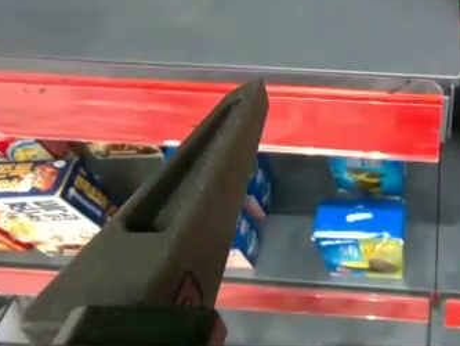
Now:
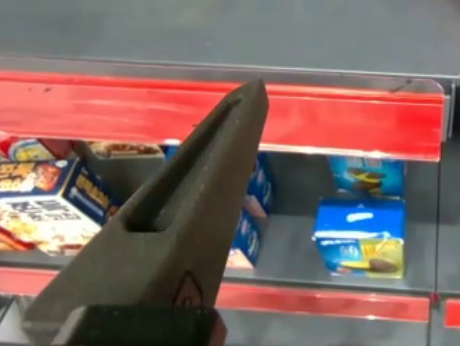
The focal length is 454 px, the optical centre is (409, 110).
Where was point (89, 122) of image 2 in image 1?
[85, 123]
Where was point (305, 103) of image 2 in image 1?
[305, 103]
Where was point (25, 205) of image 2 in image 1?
[23, 205]
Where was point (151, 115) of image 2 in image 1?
[148, 116]
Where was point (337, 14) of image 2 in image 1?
[335, 14]
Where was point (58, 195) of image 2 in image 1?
[56, 196]
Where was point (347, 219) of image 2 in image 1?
[346, 219]
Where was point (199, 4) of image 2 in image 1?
[196, 4]
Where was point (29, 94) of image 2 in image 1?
[25, 95]
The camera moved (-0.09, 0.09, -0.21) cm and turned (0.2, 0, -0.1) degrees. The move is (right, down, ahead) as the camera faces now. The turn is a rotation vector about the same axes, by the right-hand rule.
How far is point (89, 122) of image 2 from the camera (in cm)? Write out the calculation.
Match in image 1: (85, 123)
Lens distortion: small
Without the rotation = (85, 123) rotated by (-0.2, 0, 0.1) degrees = (85, 124)
Parallax in x = 85 − 89 = -4 px, too small to triangulate
Depth by eye ≈ 25.4 cm
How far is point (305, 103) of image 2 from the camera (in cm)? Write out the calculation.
Match in image 1: (305, 103)
Lens distortion: small
Without the rotation = (305, 103) rotated by (-0.2, 0, 0.1) degrees = (305, 104)
Parallax in y = 104 − 103 = 1 px, too small to triangulate
Depth by eye ≈ 23.5 cm
